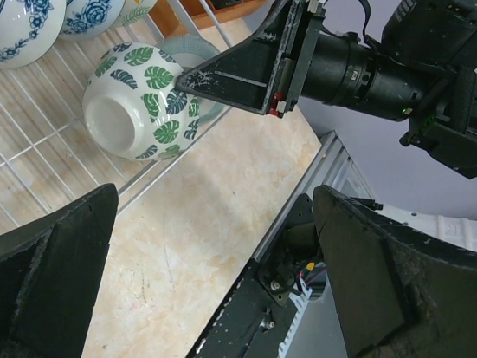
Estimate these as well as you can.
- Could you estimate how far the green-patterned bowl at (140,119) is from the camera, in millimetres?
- 283 mm
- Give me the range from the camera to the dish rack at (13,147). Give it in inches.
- 13.4 in
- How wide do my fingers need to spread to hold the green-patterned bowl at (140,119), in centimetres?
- 10.3 cm
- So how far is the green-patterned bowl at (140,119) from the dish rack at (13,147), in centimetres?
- 15.5 cm
